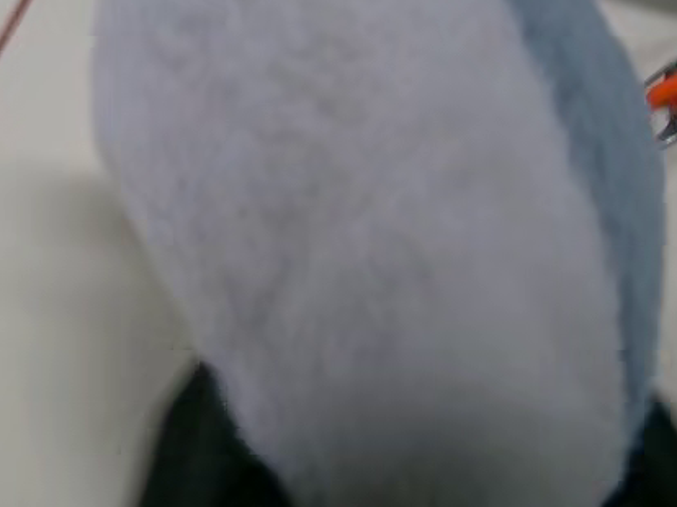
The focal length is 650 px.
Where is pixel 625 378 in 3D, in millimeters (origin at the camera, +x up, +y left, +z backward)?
(-11, -25, -57)

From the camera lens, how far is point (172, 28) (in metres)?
0.060

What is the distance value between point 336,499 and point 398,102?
35 millimetres

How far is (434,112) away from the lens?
0.178ft

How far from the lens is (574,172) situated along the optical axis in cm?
5.6

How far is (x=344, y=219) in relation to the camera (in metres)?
0.054

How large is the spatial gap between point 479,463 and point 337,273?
0.066 feet

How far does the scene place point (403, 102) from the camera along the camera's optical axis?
5.3 cm

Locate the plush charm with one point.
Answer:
(381, 237)

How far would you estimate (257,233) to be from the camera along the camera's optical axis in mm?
51

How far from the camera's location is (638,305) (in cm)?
5.8

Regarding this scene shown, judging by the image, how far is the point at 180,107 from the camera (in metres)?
0.059

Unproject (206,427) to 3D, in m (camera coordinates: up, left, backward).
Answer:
(-0.017, 0.013, -0.064)

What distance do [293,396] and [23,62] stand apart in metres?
0.131
